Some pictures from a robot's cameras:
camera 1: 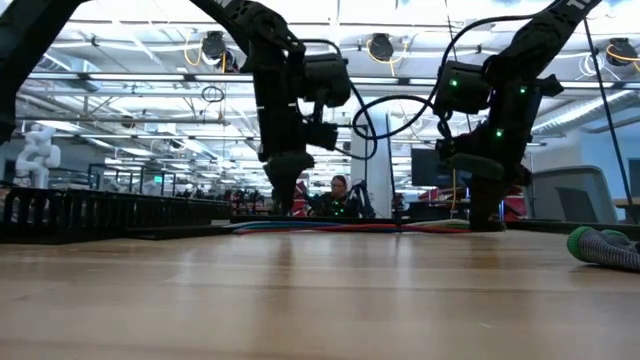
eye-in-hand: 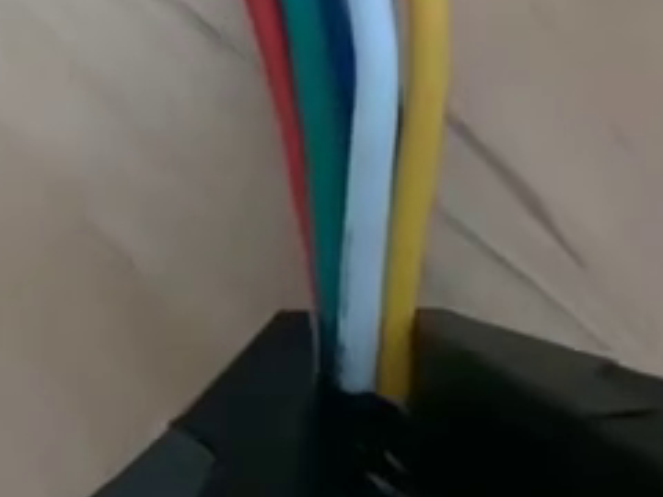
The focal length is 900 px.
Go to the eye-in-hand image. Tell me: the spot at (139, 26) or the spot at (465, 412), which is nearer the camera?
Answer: the spot at (465, 412)
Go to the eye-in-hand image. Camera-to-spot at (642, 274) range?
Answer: 4.9 inches
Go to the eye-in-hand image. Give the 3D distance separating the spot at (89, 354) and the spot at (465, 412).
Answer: 2.2 inches
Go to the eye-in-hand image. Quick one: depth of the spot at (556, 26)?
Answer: 4.7 inches
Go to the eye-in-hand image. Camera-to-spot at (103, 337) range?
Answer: 4.7 inches
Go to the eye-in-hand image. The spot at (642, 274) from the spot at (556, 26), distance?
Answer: 1.4 inches
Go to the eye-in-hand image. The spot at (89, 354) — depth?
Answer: 4.7 inches
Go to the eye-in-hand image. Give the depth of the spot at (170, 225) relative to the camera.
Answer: 4.7 inches
